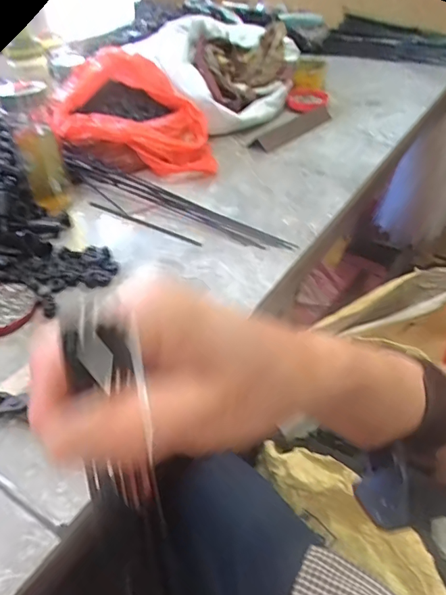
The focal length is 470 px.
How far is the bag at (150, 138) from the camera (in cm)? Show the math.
Opposite edges: (43, 108), (217, 167)
Actual size ≈ 33.2 cm
Apparent size = sqrt((217 - 43)^2 + (167 - 108)^2) = 184 px
Distance from the camera = focal length * actual size / apparent size = 470 * 33.2 / 184 = 84.8 cm
